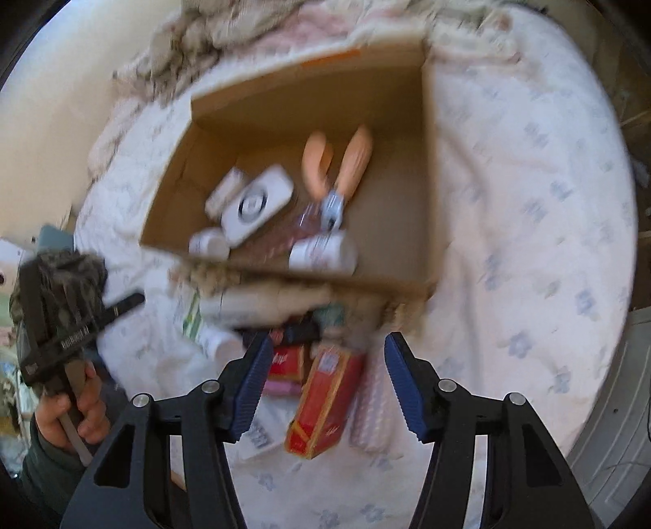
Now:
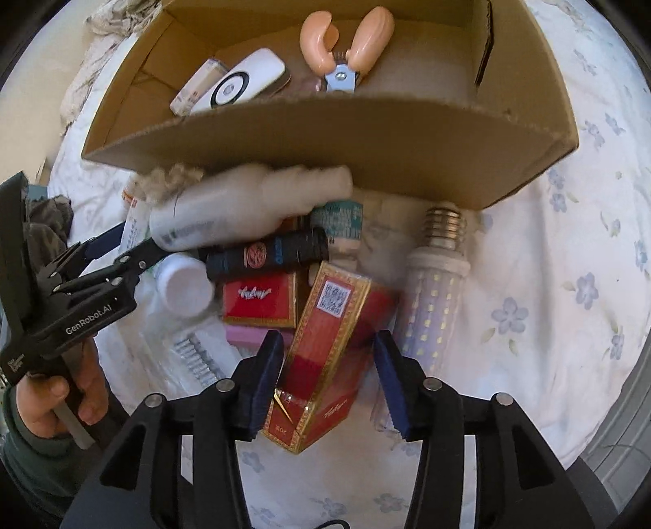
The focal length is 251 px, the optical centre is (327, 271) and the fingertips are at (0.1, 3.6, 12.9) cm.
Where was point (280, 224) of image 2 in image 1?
[290, 318]
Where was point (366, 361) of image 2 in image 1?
[350, 404]
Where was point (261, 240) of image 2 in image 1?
[279, 327]
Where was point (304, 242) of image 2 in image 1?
[306, 329]
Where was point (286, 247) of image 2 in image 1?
[295, 332]
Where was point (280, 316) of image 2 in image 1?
[292, 373]
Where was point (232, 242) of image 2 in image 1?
[260, 327]
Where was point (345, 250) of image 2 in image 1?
[333, 335]
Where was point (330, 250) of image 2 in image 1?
[324, 335]
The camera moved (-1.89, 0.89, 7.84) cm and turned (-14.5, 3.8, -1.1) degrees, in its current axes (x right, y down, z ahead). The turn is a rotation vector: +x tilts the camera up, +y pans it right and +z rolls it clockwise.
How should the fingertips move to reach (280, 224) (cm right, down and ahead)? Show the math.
In image 1: (290, 318)
Lens distortion: too large to triangulate
Depth by eye: about 11.8 cm
Right of the camera = (x - centre x) * depth / focal length = (280 - 327) * 11.8 / 251 = -2.2 cm
Down from the camera = (y - centre y) * depth / focal length = (224 - 271) * 11.8 / 251 = -2.2 cm
Offset = (right, down, depth) - fingertips = (-2.2, -2.2, 11.8) - (0.1, 3.6, 12.9) = (-2.3, -5.8, -1.1) cm
Would the fingertips close on that exact spot? no
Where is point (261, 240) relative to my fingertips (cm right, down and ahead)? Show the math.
In image 1: (279, 327)
Lens distortion: too large to triangulate
Depth by eye: about 12.5 cm
Right of the camera = (x - centre x) * depth / focal length = (261 - 327) * 12.5 / 251 = -3.3 cm
Down from the camera = (y - centre y) * depth / focal length = (240 - 271) * 12.5 / 251 = -1.5 cm
Offset = (right, down, depth) - fingertips = (-3.3, -1.5, 12.5) - (0.1, 3.6, 12.9) = (-3.4, -5.1, -0.4) cm
Would the fingertips close on that exact spot? no
